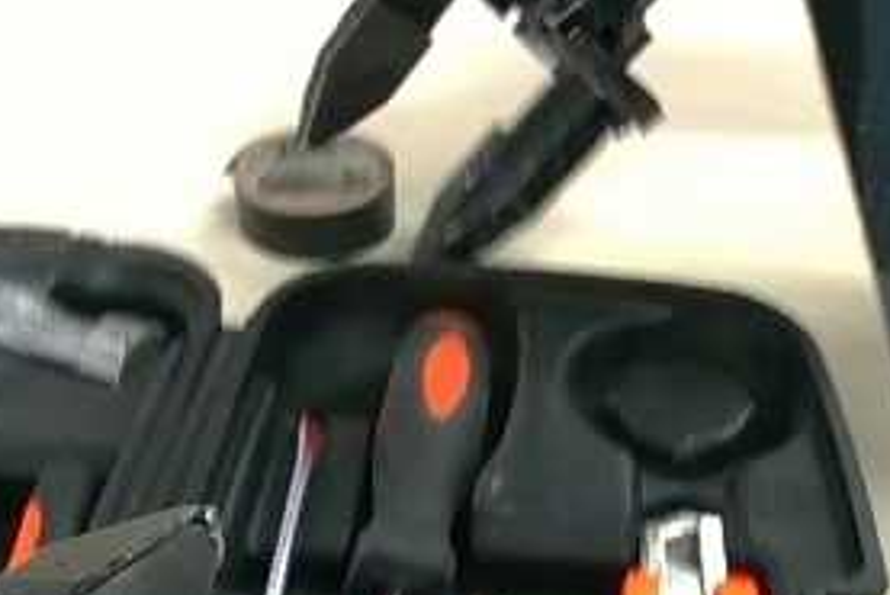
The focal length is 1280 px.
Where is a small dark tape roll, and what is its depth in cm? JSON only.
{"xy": [310, 204], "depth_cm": 37.4}
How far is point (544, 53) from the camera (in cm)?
33.1
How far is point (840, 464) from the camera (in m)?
0.283
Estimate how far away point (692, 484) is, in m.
0.290
